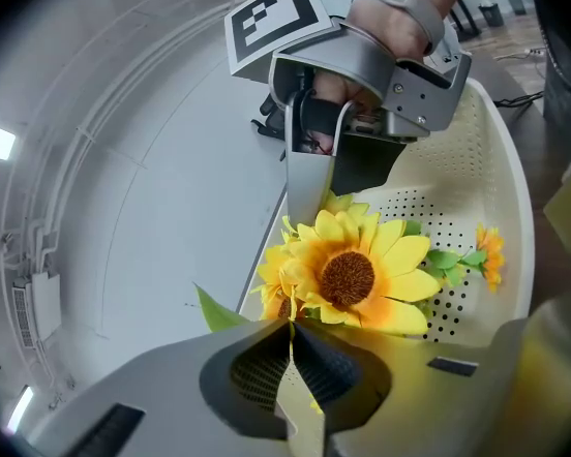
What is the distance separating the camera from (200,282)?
6.068ft

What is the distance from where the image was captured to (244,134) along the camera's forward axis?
1897 millimetres

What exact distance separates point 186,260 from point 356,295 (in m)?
2.127

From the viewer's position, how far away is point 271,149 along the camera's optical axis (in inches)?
81.52

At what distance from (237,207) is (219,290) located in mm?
1143

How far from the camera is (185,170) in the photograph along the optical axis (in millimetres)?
1664

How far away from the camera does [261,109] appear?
1574 mm

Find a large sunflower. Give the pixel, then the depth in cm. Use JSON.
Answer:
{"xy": [352, 277], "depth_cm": 11.5}

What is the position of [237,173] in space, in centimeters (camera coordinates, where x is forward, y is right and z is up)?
(192.5, -61.8, 71.3)

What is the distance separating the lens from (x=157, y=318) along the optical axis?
1.602 m

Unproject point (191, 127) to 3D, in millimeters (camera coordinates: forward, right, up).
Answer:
(1617, -1164, 1256)

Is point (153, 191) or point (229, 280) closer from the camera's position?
point (153, 191)

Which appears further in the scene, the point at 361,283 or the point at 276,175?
the point at 276,175

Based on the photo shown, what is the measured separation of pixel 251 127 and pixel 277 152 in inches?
19.39

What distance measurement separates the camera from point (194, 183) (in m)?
1.728

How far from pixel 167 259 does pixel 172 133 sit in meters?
1.523

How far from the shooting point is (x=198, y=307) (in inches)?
72.53
